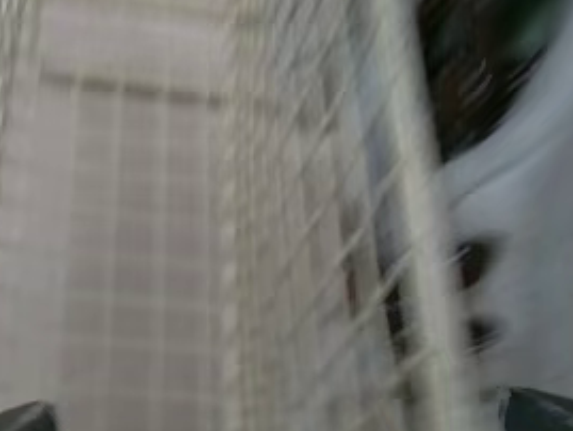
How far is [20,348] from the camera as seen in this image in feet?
0.742

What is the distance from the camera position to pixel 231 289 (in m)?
0.258

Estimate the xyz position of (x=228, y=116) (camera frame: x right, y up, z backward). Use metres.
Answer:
(-0.021, 0.033, -0.294)

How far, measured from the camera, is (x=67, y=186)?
261 mm

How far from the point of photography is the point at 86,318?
0.237 meters

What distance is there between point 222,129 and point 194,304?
6.8 cm

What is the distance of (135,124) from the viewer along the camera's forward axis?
28.2 centimetres

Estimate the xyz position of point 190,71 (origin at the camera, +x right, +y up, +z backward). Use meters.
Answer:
(-0.035, 0.050, -0.301)

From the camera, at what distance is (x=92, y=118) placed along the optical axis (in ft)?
0.914

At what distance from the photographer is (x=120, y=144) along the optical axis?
27.6cm

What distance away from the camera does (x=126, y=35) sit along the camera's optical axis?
0.302m

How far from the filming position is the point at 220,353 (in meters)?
0.245

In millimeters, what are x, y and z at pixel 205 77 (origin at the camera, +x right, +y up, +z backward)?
(-30, 48, -302)
